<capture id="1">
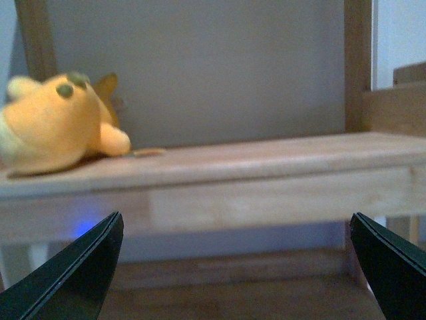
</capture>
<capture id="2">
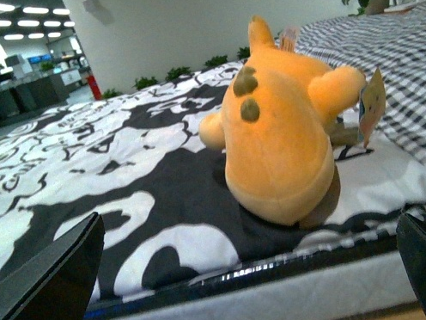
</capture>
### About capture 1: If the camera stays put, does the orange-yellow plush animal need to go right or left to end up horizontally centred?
right

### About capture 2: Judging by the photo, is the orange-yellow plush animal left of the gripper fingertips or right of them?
right

